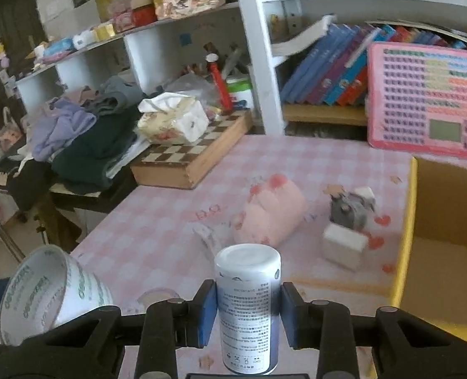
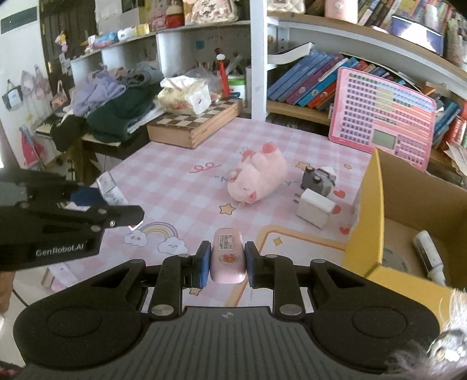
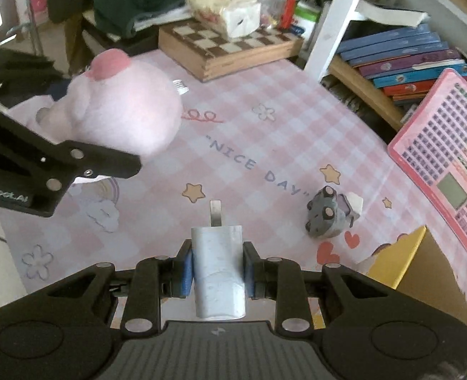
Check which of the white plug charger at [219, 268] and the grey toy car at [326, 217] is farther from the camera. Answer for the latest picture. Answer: the grey toy car
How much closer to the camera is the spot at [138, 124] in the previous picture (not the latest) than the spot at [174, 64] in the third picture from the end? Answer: 44.7 cm
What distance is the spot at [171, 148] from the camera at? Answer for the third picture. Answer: 34.0 cm
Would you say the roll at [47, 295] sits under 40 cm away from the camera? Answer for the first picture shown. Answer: yes
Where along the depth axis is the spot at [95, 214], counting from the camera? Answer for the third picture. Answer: 26.8 cm
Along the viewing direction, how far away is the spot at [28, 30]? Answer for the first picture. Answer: 127.4 cm
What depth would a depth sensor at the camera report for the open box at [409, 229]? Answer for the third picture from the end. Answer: 23.1 cm
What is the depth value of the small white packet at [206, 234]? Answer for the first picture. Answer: 37.9 cm
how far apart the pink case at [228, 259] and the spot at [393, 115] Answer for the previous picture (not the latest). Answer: 60.5 cm
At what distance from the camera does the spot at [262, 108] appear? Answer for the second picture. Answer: 60.8 cm
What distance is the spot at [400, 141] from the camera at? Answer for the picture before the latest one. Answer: 43.8 cm
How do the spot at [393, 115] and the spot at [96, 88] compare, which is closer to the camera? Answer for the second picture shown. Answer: the spot at [393, 115]
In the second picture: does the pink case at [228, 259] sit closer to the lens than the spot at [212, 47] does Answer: yes
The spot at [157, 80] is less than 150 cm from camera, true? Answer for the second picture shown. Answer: yes
